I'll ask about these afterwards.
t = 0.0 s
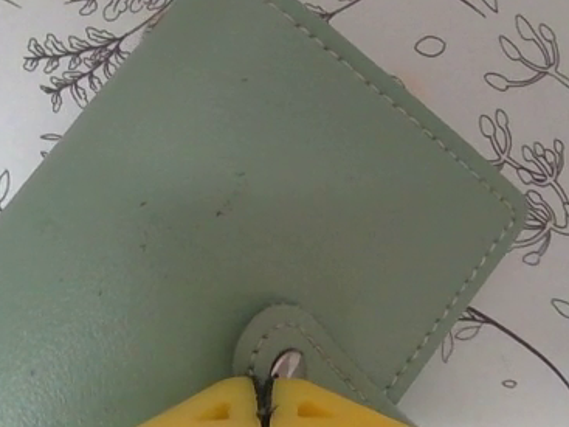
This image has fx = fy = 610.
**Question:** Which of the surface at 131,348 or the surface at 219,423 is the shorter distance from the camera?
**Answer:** the surface at 219,423

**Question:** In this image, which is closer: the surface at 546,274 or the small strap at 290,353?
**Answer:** the small strap at 290,353

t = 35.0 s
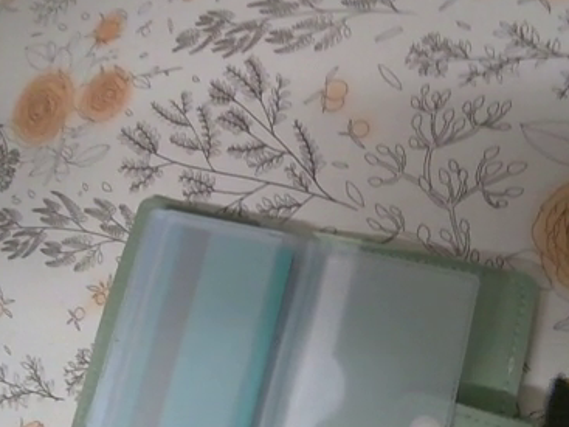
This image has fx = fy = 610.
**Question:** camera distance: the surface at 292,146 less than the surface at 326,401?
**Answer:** no

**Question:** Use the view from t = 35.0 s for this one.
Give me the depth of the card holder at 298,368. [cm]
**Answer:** 21.1 cm

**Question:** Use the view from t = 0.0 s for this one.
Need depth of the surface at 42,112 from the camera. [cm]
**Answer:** 11.0 cm

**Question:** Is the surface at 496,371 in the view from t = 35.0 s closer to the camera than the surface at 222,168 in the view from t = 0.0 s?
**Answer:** no

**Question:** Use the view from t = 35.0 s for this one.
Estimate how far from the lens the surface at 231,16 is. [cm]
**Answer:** 27.2 cm

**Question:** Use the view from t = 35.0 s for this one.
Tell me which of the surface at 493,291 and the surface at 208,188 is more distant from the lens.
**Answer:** the surface at 208,188

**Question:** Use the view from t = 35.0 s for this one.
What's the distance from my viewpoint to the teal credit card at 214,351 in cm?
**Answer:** 22.2 cm

